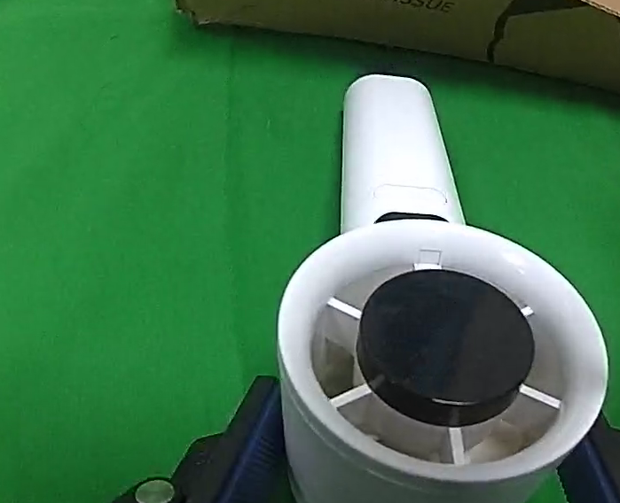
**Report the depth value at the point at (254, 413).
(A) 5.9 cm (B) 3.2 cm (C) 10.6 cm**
C

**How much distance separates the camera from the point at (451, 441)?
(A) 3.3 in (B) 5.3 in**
A

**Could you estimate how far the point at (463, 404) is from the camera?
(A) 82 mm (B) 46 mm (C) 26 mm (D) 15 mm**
A

